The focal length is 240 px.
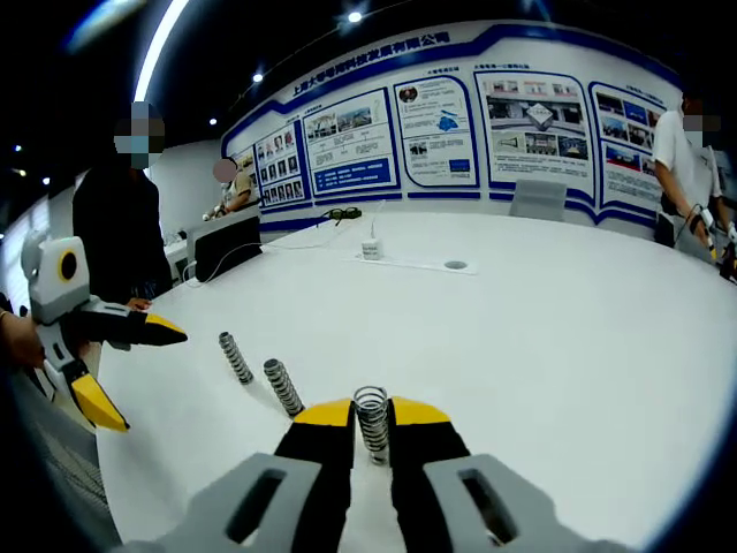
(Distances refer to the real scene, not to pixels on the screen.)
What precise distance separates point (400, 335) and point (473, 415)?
124 millimetres

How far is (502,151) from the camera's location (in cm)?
154.3

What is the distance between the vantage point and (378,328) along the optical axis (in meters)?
0.276

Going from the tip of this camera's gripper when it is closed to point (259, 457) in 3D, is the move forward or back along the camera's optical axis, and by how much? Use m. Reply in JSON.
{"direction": "back", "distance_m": 0.071}

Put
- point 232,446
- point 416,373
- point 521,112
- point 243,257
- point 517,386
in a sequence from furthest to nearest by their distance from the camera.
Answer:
point 521,112 → point 243,257 → point 416,373 → point 517,386 → point 232,446

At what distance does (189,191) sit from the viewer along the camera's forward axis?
130.74 inches

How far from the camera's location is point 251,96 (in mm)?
2591

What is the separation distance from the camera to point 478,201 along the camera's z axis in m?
1.865

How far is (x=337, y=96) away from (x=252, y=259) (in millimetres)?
2387

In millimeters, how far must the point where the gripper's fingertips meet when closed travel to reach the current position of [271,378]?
81

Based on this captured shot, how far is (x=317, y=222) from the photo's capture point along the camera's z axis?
302.5cm

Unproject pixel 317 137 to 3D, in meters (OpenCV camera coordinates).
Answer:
(-0.648, -1.718, 2.405)

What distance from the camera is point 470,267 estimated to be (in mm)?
403

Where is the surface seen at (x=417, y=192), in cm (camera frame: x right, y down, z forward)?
(41.9, -86.4, 214.1)

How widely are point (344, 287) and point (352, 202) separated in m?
2.385

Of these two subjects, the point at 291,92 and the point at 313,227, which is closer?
the point at 313,227

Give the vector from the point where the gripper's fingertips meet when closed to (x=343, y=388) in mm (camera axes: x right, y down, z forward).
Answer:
(-29, 29, 72)

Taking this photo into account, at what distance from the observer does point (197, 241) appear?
48.6 centimetres

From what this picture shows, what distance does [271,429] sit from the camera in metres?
0.159

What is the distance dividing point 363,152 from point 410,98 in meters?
0.758

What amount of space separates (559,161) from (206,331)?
2.252 m

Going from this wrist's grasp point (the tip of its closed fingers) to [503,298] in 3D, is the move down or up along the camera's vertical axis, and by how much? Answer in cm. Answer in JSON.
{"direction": "up", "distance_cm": 4.3}

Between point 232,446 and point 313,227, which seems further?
point 313,227

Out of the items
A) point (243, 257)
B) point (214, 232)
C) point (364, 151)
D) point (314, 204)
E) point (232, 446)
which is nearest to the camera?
point (232, 446)

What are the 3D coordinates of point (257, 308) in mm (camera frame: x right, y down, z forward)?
(-188, 38, 363)

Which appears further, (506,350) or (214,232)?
(214,232)

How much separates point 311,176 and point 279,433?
3019mm
